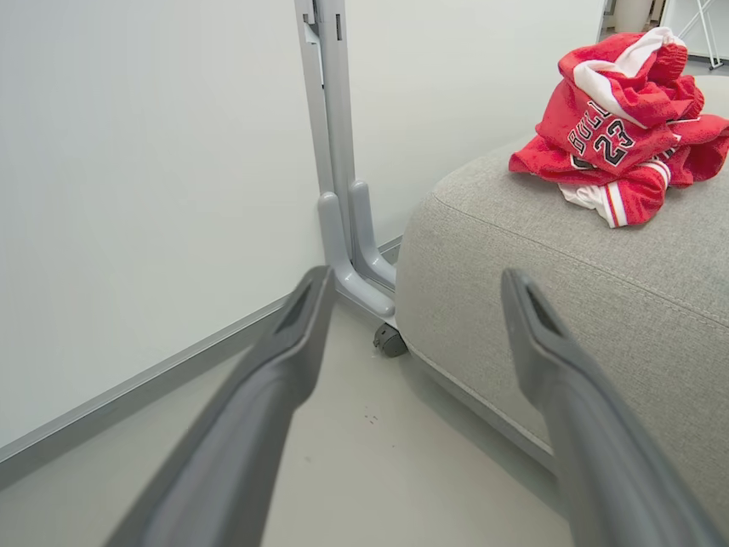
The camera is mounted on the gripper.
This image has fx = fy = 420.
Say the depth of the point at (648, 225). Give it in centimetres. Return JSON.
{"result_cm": 34.9}
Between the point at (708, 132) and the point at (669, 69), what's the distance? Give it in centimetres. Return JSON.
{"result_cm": 7.0}
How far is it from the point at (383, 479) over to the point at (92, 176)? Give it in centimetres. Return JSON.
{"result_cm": 48.5}
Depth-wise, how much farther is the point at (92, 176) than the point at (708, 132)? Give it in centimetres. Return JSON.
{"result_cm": 12.3}
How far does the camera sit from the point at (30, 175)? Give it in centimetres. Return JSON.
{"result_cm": 43.0}
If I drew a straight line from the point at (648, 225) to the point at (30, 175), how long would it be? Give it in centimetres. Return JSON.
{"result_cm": 59.2}
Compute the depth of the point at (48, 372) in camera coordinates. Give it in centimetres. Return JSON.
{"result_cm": 52.0}
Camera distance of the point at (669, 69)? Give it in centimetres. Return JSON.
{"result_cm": 35.7}
